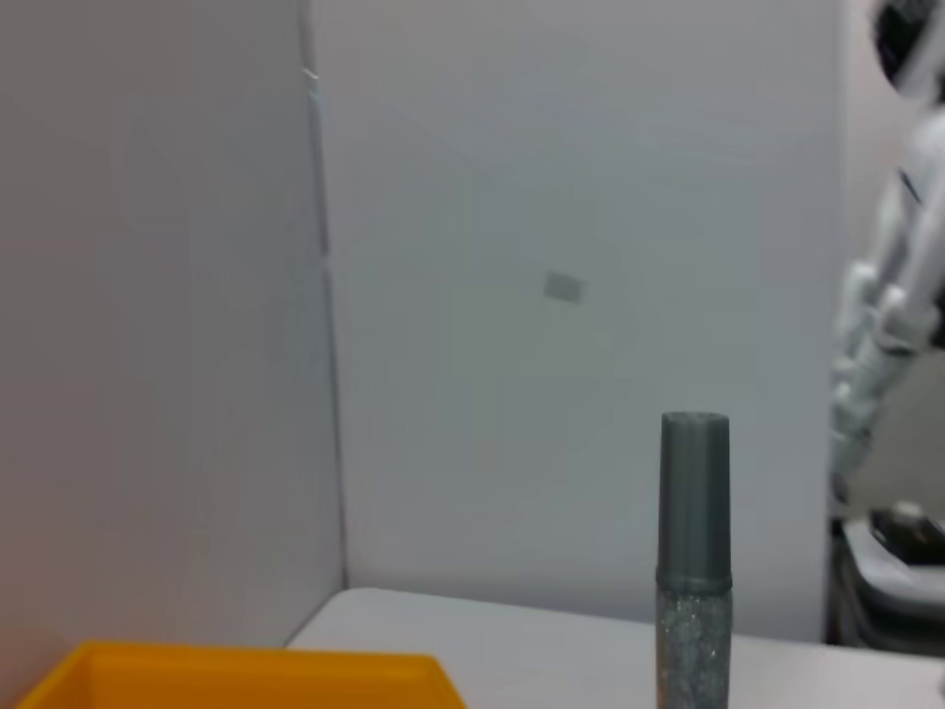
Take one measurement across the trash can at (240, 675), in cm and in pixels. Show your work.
Actual size ≈ 19.0 cm
Edge pixels: (49, 675), (445, 675)
Size in pixels = 445 - 49 = 396 px
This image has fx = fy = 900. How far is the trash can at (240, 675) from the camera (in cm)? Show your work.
Depth = focal length · actual size / size in pixels = 900 · 19.0 / 396 = 43.2 cm
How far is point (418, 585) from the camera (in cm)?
79.0
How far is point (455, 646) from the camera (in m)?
0.693
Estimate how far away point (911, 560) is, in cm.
194.1
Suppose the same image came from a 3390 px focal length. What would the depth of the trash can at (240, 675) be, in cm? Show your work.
Depth = focal length · actual size / size in pixels = 3390 · 19.0 / 396 = 162.7 cm
